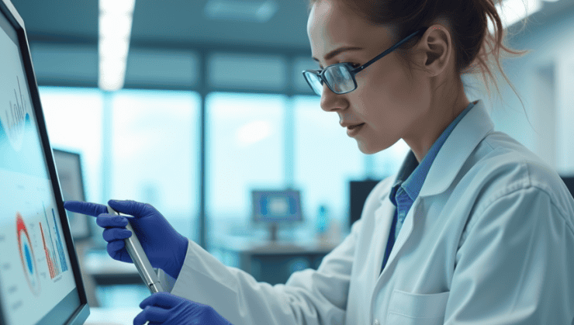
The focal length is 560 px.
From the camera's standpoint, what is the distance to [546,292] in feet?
2.56

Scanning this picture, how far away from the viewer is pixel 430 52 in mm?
1077

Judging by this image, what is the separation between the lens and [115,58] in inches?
257

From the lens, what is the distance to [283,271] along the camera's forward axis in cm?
463

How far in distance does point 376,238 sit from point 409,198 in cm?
13

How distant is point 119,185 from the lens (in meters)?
6.78

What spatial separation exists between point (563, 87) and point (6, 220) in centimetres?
570

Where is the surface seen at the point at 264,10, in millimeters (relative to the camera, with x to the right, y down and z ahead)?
(-225, -1557, 5703)

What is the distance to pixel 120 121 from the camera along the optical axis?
6.81 meters

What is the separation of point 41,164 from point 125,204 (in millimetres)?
318

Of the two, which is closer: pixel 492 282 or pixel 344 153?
pixel 492 282

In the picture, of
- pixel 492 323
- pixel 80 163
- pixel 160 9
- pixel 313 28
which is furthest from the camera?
pixel 160 9

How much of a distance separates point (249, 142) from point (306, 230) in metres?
1.45

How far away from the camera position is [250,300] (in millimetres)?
1226

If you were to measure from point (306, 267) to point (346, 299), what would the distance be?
11.5 feet

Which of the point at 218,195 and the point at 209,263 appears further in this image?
the point at 218,195

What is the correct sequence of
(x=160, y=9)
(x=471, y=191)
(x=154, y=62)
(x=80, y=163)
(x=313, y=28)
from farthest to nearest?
(x=154, y=62)
(x=160, y=9)
(x=80, y=163)
(x=313, y=28)
(x=471, y=191)

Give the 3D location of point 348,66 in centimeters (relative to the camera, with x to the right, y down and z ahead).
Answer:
(12, -19, 107)

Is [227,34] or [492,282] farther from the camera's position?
[227,34]

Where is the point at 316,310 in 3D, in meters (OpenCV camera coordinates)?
(0.07, 0.34, 1.31)

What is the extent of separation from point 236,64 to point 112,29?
5.50 feet

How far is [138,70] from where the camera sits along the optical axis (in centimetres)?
689

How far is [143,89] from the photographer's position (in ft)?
22.6
